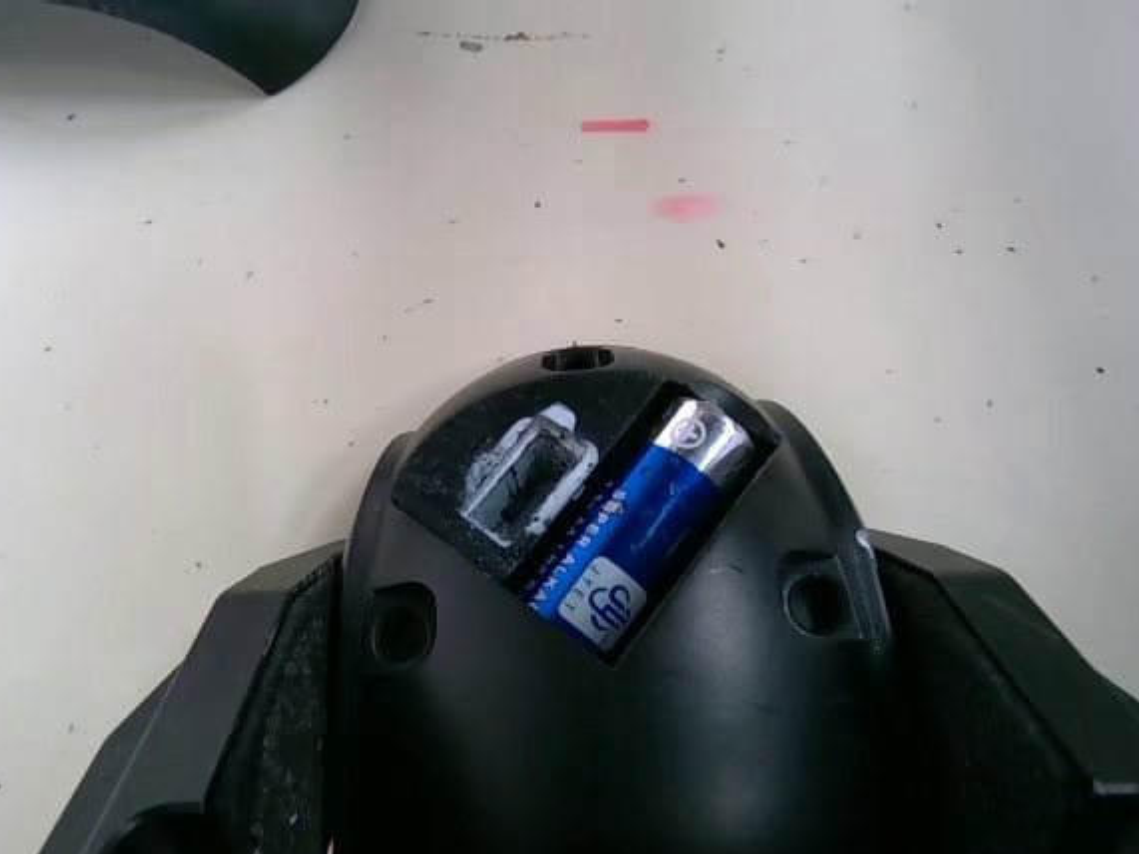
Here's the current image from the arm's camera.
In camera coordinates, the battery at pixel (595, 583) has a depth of 7.9 centimeters.
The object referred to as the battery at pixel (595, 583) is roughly 2.9 centimeters long.
